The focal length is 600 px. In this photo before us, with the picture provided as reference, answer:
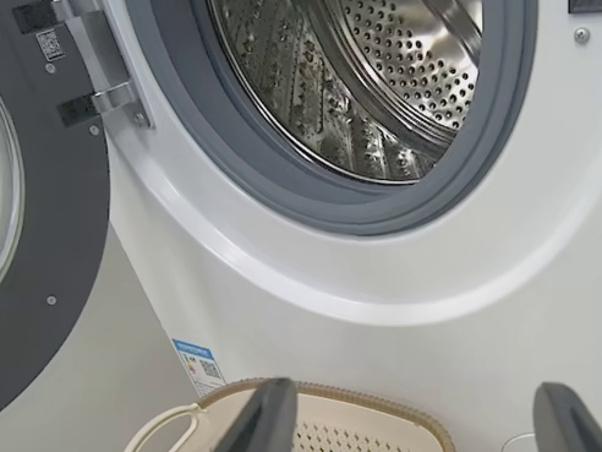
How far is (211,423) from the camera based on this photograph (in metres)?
0.605

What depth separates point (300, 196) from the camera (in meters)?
0.523

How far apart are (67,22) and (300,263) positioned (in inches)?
10.37

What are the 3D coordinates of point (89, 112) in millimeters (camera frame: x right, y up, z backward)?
(-171, 92, -542)

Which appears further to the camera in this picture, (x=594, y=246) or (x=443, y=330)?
(x=443, y=330)

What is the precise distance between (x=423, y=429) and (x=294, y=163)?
26.1 centimetres

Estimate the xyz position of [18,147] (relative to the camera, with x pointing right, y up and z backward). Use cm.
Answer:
(-21.1, 5.7, -50.1)

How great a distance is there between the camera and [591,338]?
39.2 centimetres

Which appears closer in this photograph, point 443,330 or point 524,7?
point 524,7

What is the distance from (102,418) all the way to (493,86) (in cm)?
70.5

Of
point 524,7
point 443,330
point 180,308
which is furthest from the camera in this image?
point 180,308

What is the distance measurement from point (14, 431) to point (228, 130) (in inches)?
23.34

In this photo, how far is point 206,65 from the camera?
1.790 feet

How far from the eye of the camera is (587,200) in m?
0.353

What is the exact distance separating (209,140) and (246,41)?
0.342 ft

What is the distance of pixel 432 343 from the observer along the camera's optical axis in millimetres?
489

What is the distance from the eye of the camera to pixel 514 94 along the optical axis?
1.201 feet

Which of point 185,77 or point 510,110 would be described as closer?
point 510,110

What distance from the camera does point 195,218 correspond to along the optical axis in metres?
0.600

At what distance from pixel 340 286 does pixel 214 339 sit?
20.7 centimetres

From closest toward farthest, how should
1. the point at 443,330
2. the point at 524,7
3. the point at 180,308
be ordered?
the point at 524,7, the point at 443,330, the point at 180,308

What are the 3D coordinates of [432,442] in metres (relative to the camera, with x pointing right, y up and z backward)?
(0.112, -0.188, -0.504)

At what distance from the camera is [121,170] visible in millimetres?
624
